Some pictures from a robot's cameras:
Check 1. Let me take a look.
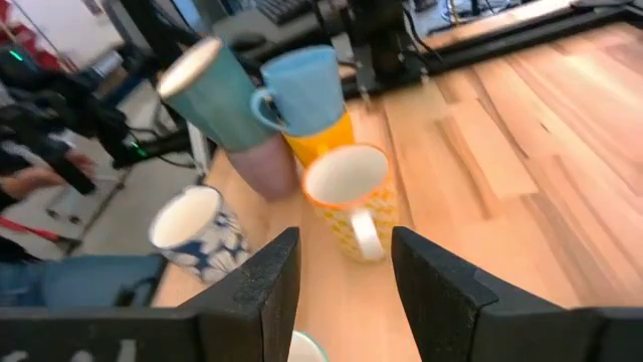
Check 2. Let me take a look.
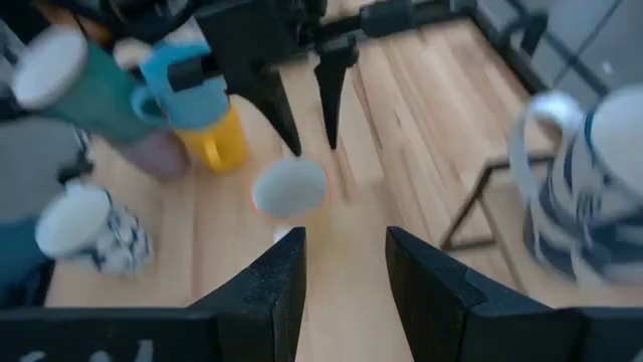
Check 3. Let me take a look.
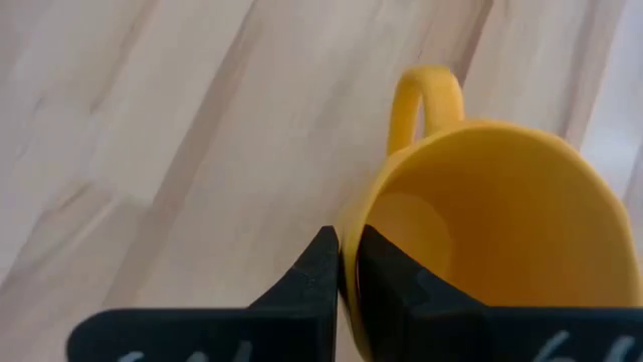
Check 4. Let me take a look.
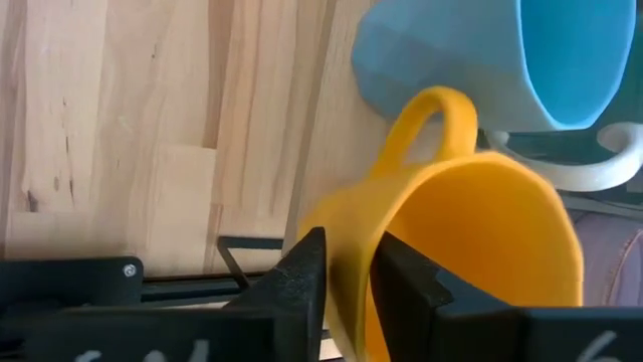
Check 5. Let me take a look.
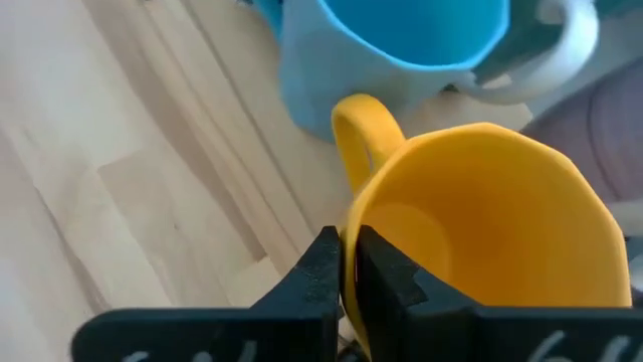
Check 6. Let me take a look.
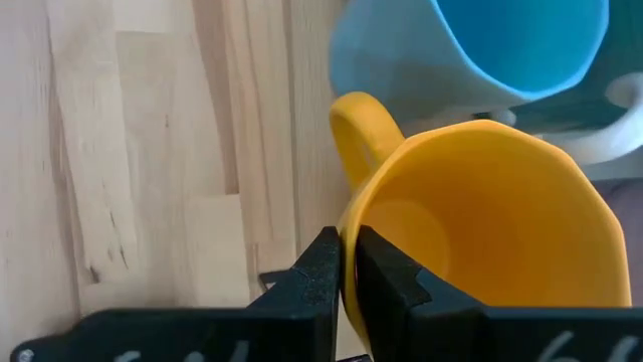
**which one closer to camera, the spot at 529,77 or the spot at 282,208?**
The spot at 529,77

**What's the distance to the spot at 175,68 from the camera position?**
29.6 centimetres

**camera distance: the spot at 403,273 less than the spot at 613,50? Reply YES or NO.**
YES

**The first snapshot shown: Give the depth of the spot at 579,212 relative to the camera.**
31.1 centimetres

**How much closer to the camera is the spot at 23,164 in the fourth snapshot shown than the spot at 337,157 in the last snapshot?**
12.2 centimetres

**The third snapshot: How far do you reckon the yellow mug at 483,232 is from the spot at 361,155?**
8.1 centimetres

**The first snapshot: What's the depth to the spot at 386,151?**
47.6 centimetres

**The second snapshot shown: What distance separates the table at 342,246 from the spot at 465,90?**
33.0 centimetres

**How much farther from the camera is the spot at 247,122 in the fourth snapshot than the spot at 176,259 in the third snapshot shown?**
13.7 centimetres

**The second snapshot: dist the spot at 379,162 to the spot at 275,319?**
42.2 centimetres

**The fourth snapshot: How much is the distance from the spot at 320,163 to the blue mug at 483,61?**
9.7 centimetres

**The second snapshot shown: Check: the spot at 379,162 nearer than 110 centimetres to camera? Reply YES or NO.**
YES

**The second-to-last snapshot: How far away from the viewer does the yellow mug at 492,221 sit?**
13.9 centimetres

